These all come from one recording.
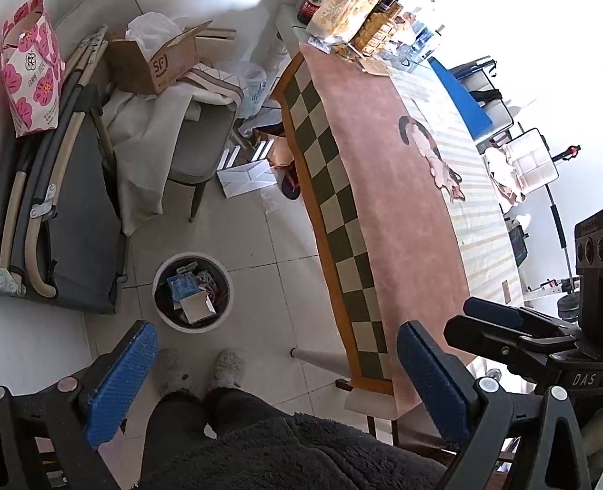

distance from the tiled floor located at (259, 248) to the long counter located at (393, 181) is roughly 72.9 cm
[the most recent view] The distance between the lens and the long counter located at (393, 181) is 63.7 cm.
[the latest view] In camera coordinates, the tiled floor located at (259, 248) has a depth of 123.4 cm.
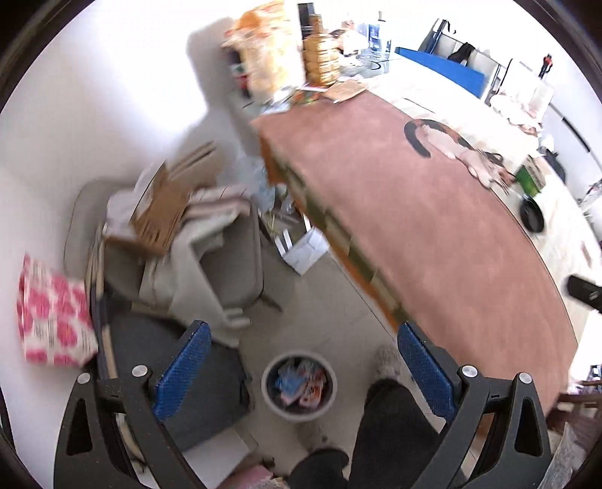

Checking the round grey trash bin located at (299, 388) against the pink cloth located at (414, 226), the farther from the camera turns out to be the round grey trash bin.
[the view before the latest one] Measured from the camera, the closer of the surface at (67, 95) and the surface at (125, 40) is the surface at (67, 95).
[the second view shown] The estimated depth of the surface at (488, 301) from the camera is 27.1 cm.
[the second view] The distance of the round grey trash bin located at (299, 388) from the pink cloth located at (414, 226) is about 64.6 cm.
